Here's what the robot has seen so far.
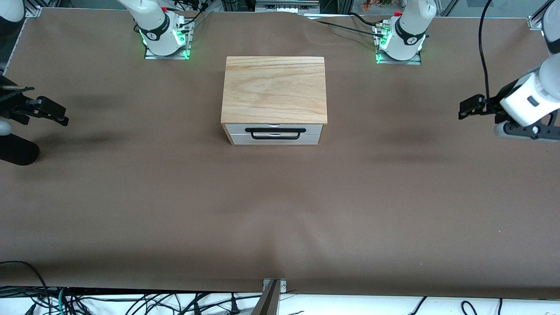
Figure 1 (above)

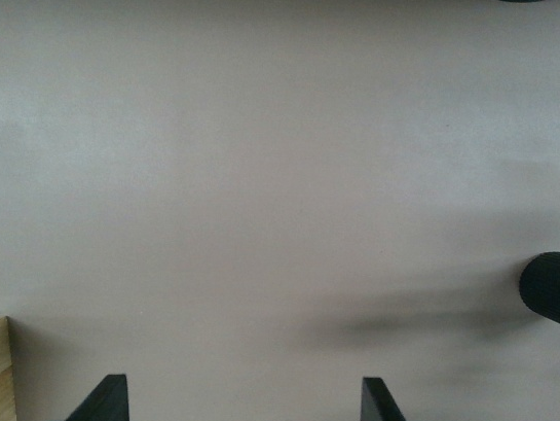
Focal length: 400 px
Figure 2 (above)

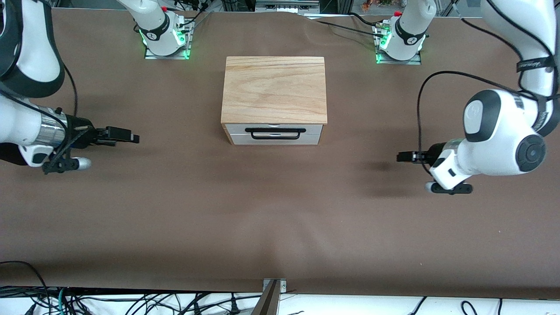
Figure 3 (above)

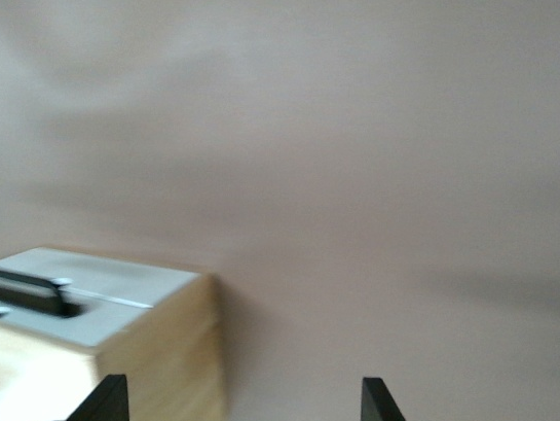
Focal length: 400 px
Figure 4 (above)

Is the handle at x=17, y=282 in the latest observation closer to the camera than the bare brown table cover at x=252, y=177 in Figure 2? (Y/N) Y
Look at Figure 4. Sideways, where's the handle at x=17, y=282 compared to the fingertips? 292 mm left
